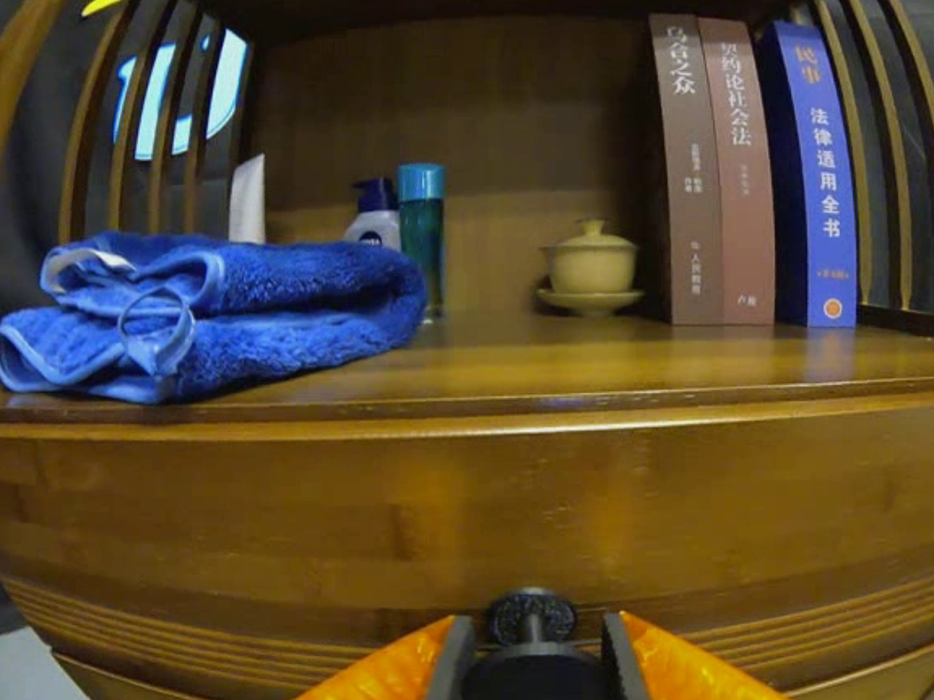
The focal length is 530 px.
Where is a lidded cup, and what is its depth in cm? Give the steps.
Position in the image: (592, 263)
Endpoints: (547, 271), (636, 263)
Span in pixels = √((636 − 547)² + (271 − 263)²) = 89 px
Actual span ≈ 6.9 cm
Depth = focal length × actual span / span in pixels = 530 × 6.9 / 89 = 41.1 cm
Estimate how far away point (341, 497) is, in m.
0.134
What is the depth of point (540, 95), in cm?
43.3
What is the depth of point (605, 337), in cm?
28.3
